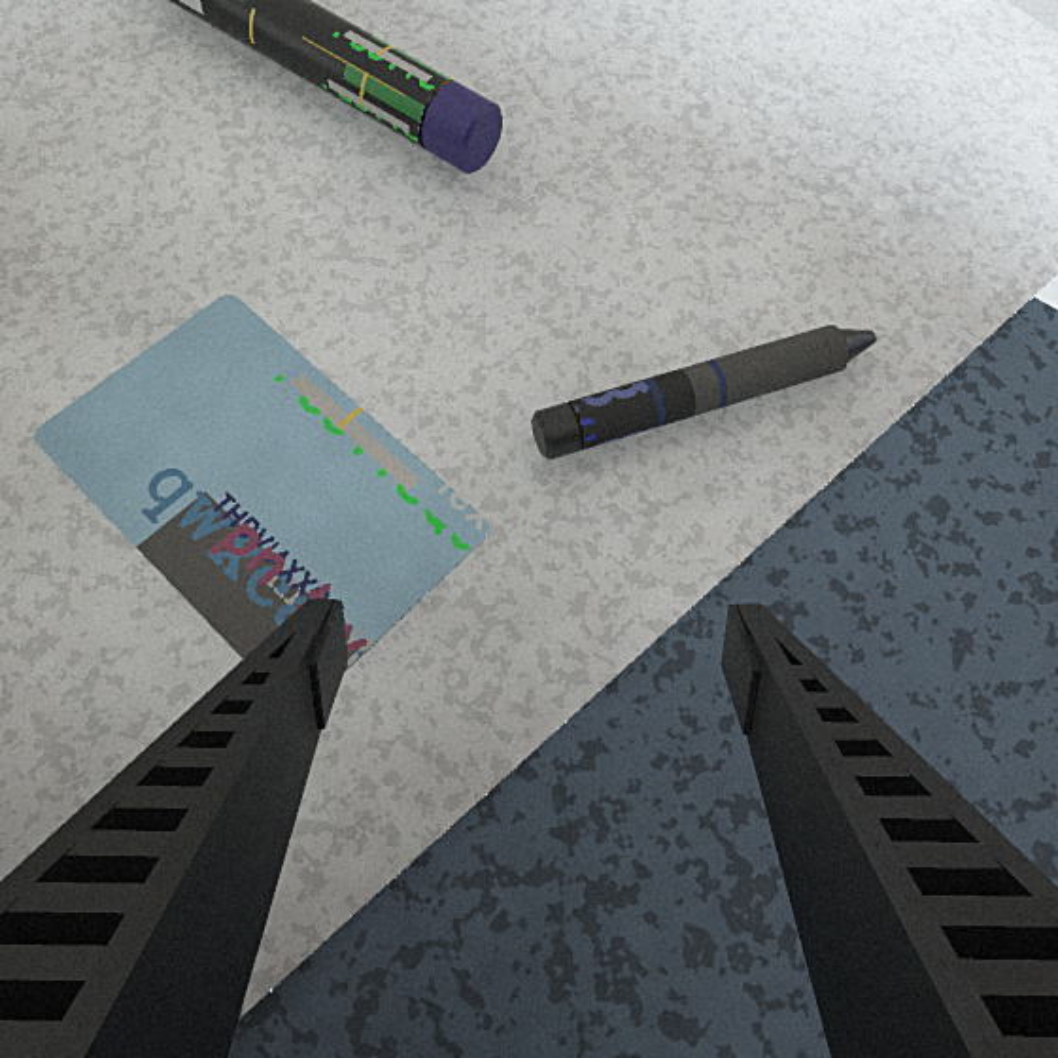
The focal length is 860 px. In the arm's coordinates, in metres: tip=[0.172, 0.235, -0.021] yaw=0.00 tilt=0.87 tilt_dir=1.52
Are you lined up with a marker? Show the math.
Marker: pixel (363, 74)
Spot straight below the gripper: (526, 674)
Offset right in the image ≈ -0.043 m
Offset up in the image ≈ 0.144 m
Image right, in the arm's axes = (cos(yaw), sin(yaw)) = (cos(0.00), sin(0.00)) = (1.000, 0.000)
Image up, in the arm's axes = (-sin(yaw), cos(yaw)) = (0.000, 1.000)
Move = offset right × image right + offset up × image up = -0.043 × (1.000, 0.000) + 0.144 × (0.000, 1.000) = (-0.043, 0.144) m
Goal = tip + move = (0.172, 0.235) + (-0.043, 0.144) = (0.129, 0.379) m
Distance to move = √((-0.043)² + 0.144²) = 0.150 m
Lined up (within 0.02 m)? 0.150 ≥ 0.02, so no
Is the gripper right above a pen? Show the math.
Pen: pixel (696, 390)
Spot straight below the gripper: (526, 674)
Offset right in the image ≈ 0.035 m
Offset up in the image ≈ 0.061 m
Image right, in the arm's axes = (cos(yaw), sin(yaw)) = (cos(0.00), sin(0.00)) = (1.000, 0.000)
Image up, in the arm's axes = (-sin(yaw), cos(yaw)) = (0.000, 1.000)
Move = offset right × image right + offset up × image up = 0.035 × (1.000, 0.000) + 0.061 × (0.000, 1.000) = (0.035, 0.061) m
Goal = tip + move = (0.172, 0.235) + (0.035, 0.061) = (0.207, 0.296) m
Distance to move = √(0.035² + 0.061²) = 0.070 m
Lined up (within 0.02 m)? 0.070 ≥ 0.02, so no
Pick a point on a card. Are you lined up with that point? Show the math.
Card: pixel (259, 482)
Spot straight below the gripper: (526, 674)
Offset right in the image ≈ -0.057 m
Offset up in the image ≈ 0.040 m
Image right, in the arm's axes = (cos(yaw), sin(yaw)) = (cos(0.00), sin(0.00)) = (1.000, 0.000)
Image up, in the arm's axes = (-sin(yaw), cos(yaw)) = (0.000, 1.000)
Move = offset right × image right + offset up × image up = -0.057 × (1.000, 0.000) + 0.040 × (0.000, 1.000) = (-0.057, 0.040) m
Goal = tip + move = (0.172, 0.235) + (-0.057, 0.040) = (0.115, 0.275) m
Distance to move = √((-0.057)² + 0.040²) = 0.070 m
Lined up (within 0.02 m)? 0.070 ≥ 0.02, so no
